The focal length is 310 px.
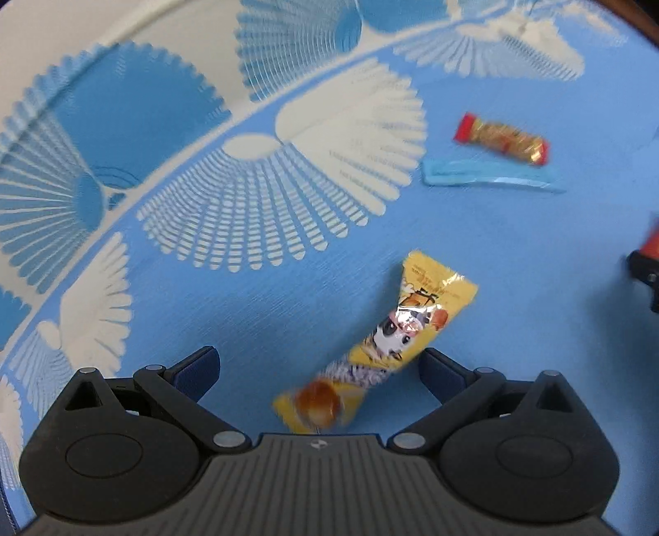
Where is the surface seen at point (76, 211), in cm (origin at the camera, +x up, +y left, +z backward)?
(5.8, 22.4, -21.0)

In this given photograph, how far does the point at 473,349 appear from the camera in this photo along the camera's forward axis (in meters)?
0.144

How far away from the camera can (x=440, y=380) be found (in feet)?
0.383

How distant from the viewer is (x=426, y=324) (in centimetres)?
13.6

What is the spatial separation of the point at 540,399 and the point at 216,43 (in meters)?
0.299

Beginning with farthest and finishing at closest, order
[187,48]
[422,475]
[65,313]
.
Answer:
[65,313]
[187,48]
[422,475]

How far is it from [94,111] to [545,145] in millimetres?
353

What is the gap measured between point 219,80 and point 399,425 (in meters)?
0.285

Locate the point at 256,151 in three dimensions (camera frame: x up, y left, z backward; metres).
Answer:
(0.101, 0.053, -0.231)

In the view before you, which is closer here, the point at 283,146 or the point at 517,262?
the point at 517,262

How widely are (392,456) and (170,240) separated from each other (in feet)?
0.740

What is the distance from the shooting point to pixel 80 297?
9.02 inches

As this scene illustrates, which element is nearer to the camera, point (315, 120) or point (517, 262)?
point (517, 262)

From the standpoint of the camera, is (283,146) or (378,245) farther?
(283,146)

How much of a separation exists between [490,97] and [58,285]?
45.0 centimetres

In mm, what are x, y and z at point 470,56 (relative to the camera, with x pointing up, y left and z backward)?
(220, -150, -222)

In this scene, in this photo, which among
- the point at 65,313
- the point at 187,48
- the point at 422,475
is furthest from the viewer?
the point at 65,313

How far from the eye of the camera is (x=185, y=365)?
0.361 ft

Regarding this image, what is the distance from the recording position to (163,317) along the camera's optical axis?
0.201 meters

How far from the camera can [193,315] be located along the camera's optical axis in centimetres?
19.4

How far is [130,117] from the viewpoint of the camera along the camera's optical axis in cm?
19.3

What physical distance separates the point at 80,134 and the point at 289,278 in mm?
215

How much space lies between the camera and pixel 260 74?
0.744ft
